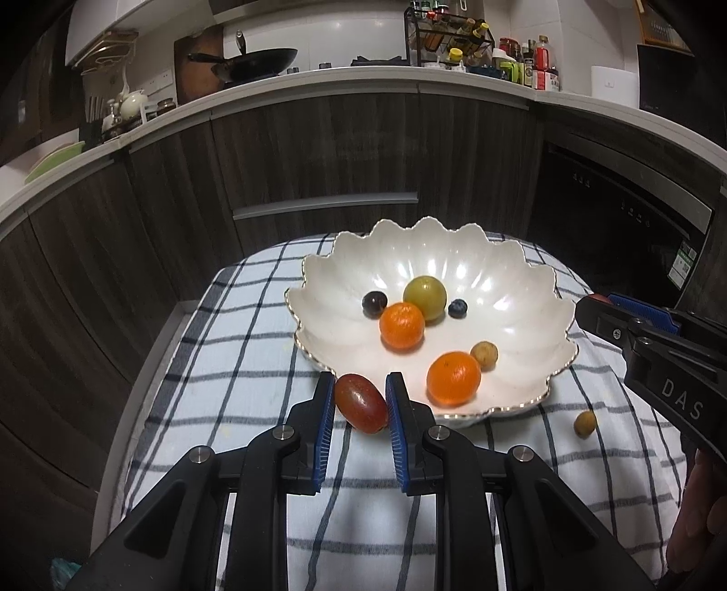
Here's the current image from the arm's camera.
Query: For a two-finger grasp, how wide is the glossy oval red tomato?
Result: 1.8 cm.
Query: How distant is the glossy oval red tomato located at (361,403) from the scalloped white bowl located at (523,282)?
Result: 26.9 cm.
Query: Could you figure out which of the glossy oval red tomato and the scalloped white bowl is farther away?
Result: The scalloped white bowl.
